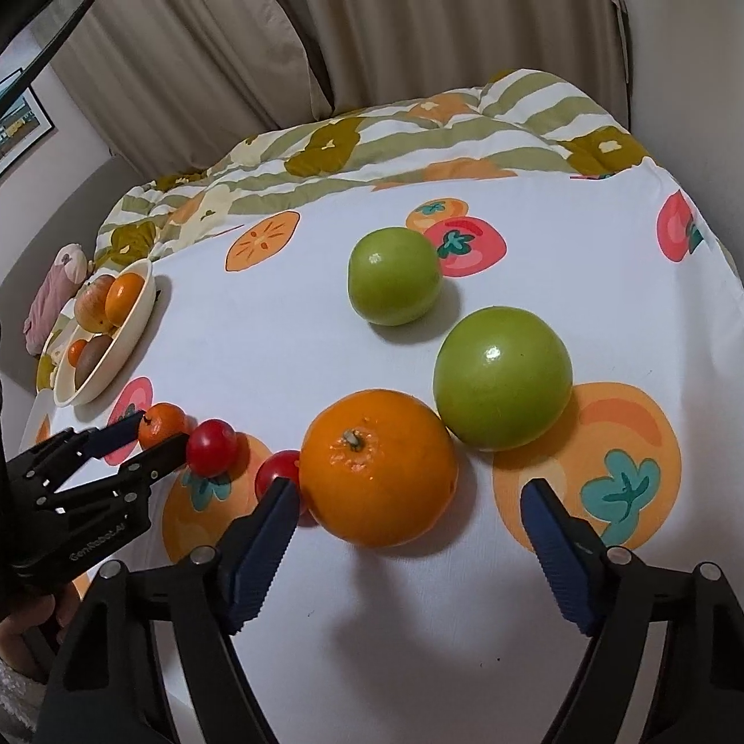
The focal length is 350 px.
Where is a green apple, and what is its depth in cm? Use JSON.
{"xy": [503, 368], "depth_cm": 11.5}
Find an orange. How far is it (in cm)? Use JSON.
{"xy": [379, 460], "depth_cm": 11.0}
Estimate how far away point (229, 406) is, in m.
0.203
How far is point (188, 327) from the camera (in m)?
0.260
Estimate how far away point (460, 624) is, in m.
0.118
